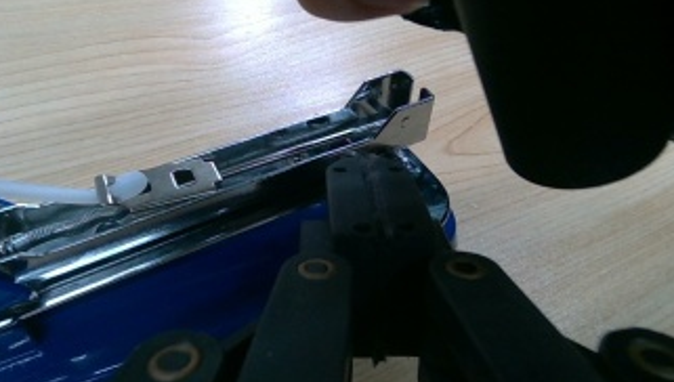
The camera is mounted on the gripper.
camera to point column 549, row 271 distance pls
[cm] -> 13.2 centimetres.
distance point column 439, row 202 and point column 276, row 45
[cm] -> 14.0 centimetres.
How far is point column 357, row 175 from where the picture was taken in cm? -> 9.3 centimetres.
